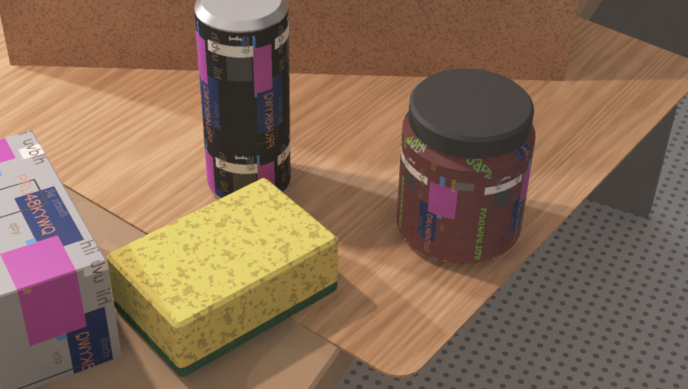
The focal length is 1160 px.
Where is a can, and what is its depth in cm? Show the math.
Location: (244, 91)
Endpoints: (201, 99), (289, 98)
Size in the image = sqrt((289 - 201)**2 + (99 - 98)**2) = 88 px
Real size ~ 5.1 cm
Depth = focal length * real size / size in the image = 1160 * 5.1 / 88 = 67.2 cm
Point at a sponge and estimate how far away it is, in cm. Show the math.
Location: (223, 275)
Endpoints: (130, 324), (315, 219)
Size in the image = sqrt((315 - 130)**2 + (324 - 219)**2) = 213 px
Real size ~ 11.7 cm
Depth = focal length * real size / size in the image = 1160 * 11.7 / 213 = 63.7 cm
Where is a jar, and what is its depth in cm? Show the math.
Location: (465, 165)
Endpoints: (460, 262), (472, 69)
Size in the image = sqrt((472 - 460)**2 + (262 - 69)**2) = 193 px
Real size ~ 11.3 cm
Depth = focal length * real size / size in the image = 1160 * 11.3 / 193 = 67.9 cm
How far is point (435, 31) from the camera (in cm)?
81.0
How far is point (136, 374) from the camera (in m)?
0.62
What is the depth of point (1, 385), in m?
0.60
